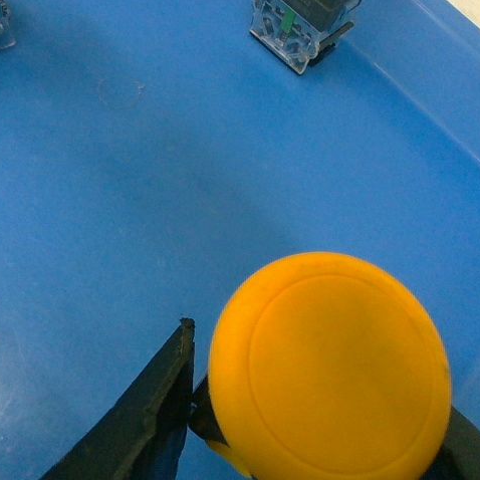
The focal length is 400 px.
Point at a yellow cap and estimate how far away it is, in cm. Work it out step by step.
Pixel: (330, 372)
Edges: (209, 366), (448, 366)
Apparent size = 448 − 209 = 239 px
Physical size ≈ 4.1 cm
Distance = focal length × physical size ÷ apparent size = 400 × 4.1 ÷ 239 = 6.9 cm
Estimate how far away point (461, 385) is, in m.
0.141
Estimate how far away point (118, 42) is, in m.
0.167
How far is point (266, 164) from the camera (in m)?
0.160
